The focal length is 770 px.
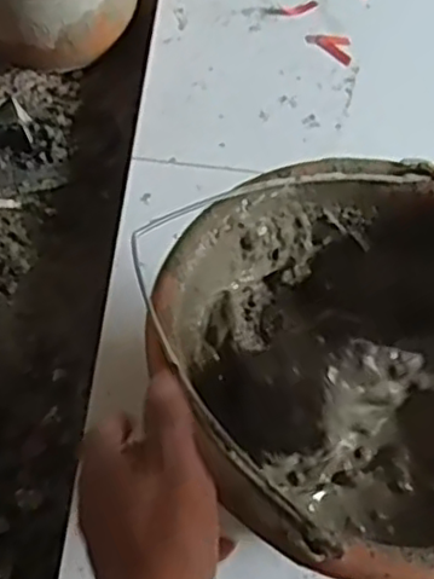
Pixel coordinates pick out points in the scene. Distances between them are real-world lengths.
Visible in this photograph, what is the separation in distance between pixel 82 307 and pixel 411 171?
0.295m

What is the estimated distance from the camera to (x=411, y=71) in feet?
2.536

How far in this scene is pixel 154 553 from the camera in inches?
11.60

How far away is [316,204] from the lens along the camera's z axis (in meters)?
0.504

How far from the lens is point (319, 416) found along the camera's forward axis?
41.3cm

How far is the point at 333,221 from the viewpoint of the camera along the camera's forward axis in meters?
0.513

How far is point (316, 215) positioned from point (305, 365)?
0.127 m

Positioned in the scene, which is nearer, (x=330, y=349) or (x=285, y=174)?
(x=330, y=349)

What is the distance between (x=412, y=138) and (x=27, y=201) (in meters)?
0.363

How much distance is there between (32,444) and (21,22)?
0.409m

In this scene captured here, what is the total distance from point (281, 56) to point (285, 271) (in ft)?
1.102

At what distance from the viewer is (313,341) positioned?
0.430 m

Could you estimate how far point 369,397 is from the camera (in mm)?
435

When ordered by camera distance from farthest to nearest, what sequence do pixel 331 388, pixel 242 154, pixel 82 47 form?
pixel 82 47, pixel 242 154, pixel 331 388

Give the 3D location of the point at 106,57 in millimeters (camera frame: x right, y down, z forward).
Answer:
(-116, -244, 813)

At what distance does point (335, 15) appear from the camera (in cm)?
81.4

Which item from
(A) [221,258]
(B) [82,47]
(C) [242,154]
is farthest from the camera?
(B) [82,47]

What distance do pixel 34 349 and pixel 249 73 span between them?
0.347 m

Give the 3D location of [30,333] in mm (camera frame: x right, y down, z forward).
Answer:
(-156, 37, 637)

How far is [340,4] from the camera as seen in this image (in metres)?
0.823

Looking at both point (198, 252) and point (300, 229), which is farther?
point (300, 229)

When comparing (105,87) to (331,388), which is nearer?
(331,388)

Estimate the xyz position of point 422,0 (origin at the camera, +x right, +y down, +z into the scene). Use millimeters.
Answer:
(214, -302, 831)
